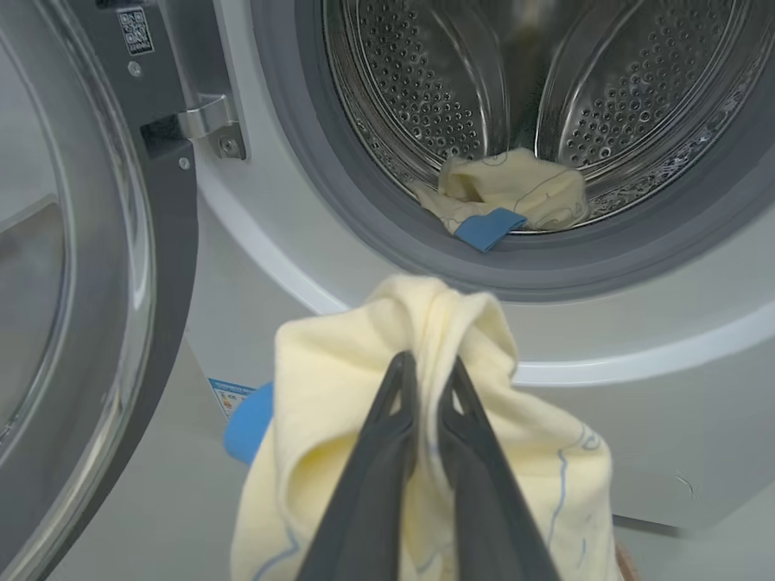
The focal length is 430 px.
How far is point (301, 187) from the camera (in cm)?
29.0
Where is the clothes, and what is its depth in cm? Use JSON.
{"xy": [513, 190], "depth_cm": 36.8}
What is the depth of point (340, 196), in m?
0.292
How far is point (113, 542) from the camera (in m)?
0.464
